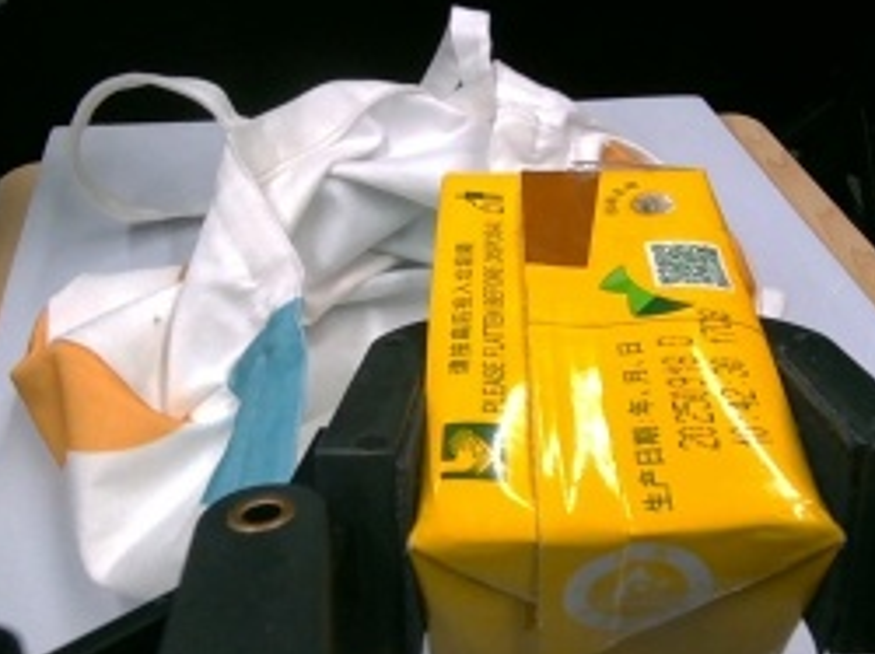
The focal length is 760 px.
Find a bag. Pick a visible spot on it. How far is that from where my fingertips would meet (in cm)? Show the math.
Where the fingertips would meet: at (590, 369), depth ≈ 11.2 cm
Bag: at (183, 368), depth ≈ 33.5 cm
Ahead = object depth − fingertip depth = 33.5 − 11.2 = 22.3 cm
Right of the fingertips ≈ -16.2 cm
Down from the fingertips ≈ 1.3 cm
Distance = √(ahead² + right² + down²) = √(22.3² + (-16.2)² + 1.3²) = 27.6 cm
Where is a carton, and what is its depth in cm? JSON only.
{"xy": [628, 536], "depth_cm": 6.2}
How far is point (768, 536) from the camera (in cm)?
6.3
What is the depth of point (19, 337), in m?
0.399
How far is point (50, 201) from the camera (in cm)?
47.5
